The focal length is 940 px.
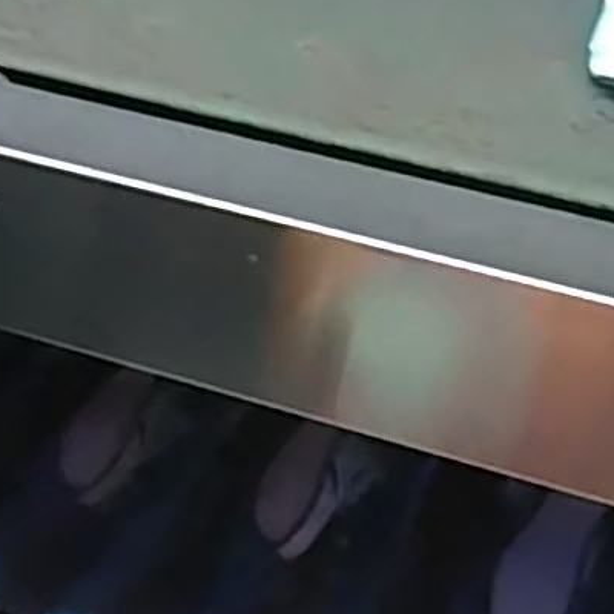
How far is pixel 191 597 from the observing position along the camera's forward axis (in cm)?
76.8

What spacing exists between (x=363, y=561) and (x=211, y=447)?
162mm

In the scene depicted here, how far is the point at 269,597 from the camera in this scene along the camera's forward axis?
0.756 m

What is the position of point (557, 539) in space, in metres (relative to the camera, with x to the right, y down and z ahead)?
(0.197, 0.183, 0.707)

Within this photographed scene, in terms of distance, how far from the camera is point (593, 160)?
34.9 centimetres

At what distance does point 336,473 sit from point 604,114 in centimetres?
46.2

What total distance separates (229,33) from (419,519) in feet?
1.462

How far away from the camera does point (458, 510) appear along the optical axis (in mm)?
742

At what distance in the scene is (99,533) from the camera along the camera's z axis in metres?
0.792

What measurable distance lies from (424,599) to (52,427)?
0.349 m

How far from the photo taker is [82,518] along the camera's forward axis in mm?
794

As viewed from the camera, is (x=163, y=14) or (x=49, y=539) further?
(x=49, y=539)

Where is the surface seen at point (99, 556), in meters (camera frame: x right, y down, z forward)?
(-0.169, 0.207, 0.788)

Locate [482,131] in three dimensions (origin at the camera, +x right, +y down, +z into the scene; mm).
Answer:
(69, -68, 365)

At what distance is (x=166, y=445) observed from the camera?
807 mm

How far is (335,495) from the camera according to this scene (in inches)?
29.84

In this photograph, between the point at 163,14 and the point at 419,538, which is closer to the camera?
the point at 163,14

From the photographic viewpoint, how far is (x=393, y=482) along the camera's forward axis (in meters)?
0.766

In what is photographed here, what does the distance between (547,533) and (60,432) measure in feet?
1.367
